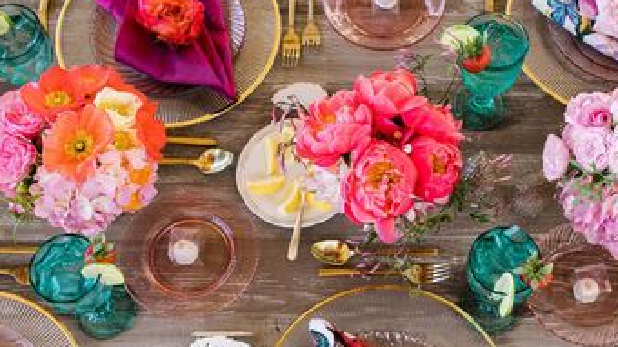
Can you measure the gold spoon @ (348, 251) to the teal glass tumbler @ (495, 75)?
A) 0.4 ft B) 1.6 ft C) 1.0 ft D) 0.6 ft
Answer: C)
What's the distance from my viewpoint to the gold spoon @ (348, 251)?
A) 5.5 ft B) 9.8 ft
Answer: A)
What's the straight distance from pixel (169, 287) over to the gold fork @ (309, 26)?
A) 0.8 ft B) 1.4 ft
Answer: B)
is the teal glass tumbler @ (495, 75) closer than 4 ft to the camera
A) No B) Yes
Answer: A)
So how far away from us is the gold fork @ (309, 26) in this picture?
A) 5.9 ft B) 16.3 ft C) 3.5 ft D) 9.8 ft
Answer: A)
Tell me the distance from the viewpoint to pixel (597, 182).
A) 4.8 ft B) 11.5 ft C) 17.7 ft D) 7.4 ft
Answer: A)
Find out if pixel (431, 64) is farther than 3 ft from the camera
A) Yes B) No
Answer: A)
